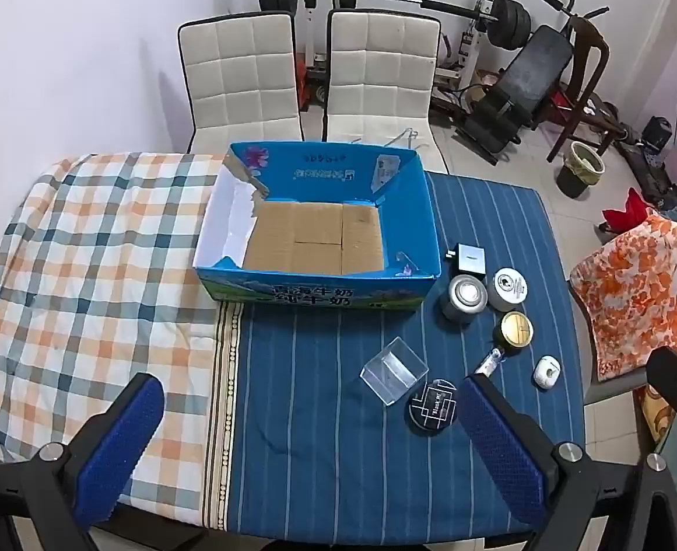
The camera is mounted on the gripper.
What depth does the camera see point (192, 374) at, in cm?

49 centimetres

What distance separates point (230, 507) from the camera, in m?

0.40 metres

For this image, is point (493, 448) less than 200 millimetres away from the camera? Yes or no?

yes

